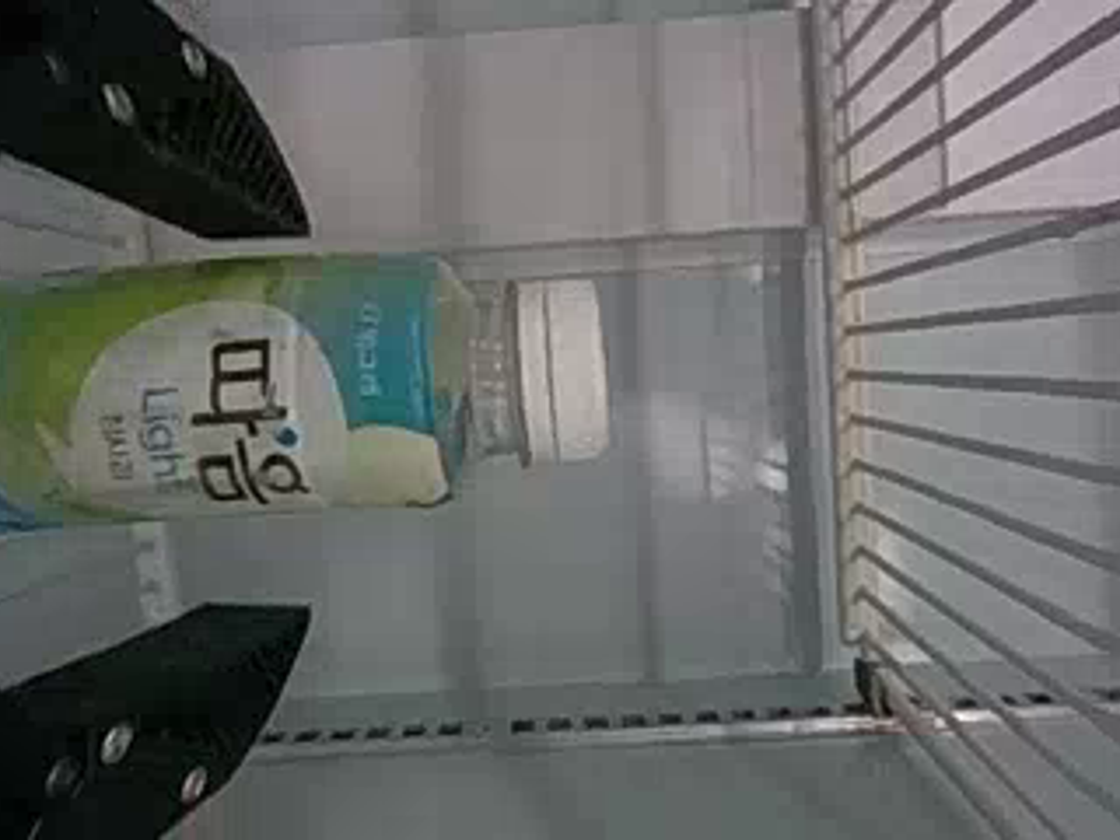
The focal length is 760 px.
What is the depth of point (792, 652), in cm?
33.1
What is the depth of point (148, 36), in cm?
13.8
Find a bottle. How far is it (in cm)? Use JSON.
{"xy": [278, 383], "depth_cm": 14.5}
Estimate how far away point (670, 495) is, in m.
0.33
